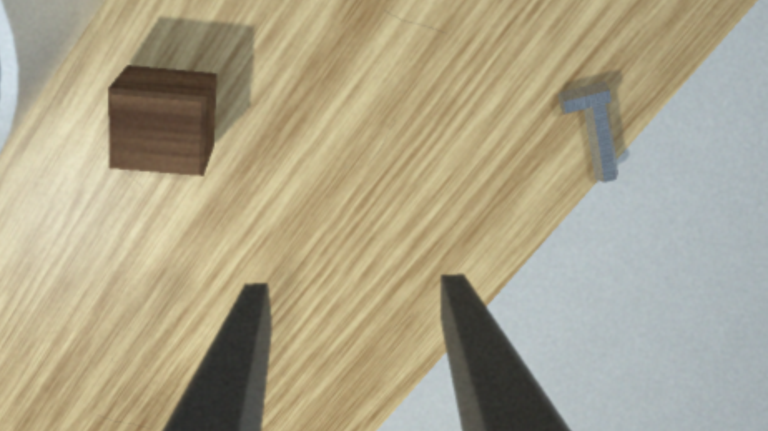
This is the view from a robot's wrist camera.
Q: How far do I need to slide sideways to line up with the hex key? Answer in inches.
A: right by 3.3
Q: In the gripper frame, how far must I translate up or down so I'm aligned with the block? Answer in inches.
A: up by 0.2
Q: Which horizontal and vertical shift centers the end effector on the point at column 211, row 47? Answer in inches.
A: left by 1.8; up by 0.8
